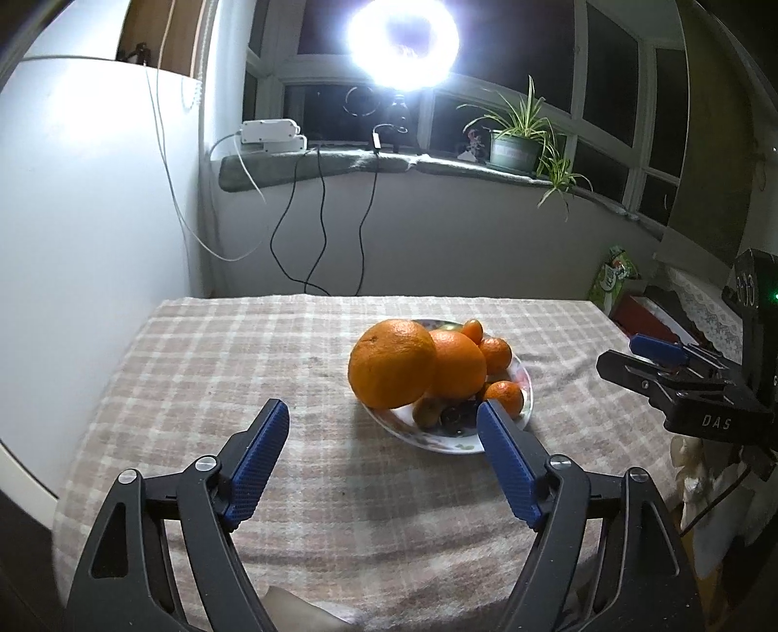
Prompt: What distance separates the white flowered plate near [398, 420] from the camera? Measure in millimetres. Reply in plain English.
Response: The distance between the lens and the white flowered plate near [398, 420] is 247 millimetres.

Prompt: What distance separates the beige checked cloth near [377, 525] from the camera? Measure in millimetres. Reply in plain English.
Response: The distance between the lens and the beige checked cloth near [377, 525] is 180 millimetres.

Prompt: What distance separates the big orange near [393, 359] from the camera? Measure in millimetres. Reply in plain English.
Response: The distance between the lens and the big orange near [393, 359] is 207 millimetres.

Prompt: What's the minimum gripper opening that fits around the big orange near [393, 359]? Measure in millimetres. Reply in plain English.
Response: The real width of the big orange near [393, 359] is roughly 65 millimetres.

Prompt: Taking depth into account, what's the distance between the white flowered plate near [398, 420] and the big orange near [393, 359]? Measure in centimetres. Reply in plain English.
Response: A string stretched from the white flowered plate near [398, 420] to the big orange near [393, 359] would measure 7.1 centimetres.

